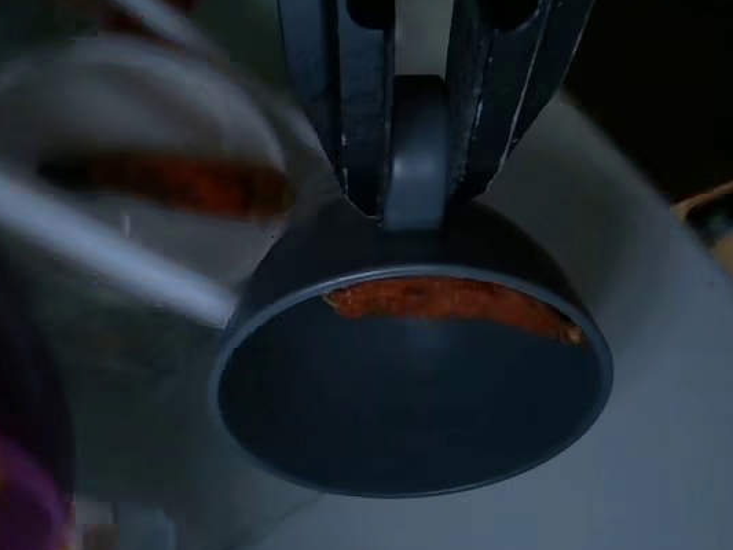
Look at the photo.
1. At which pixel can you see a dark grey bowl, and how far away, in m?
(x=410, y=377), 0.202 metres
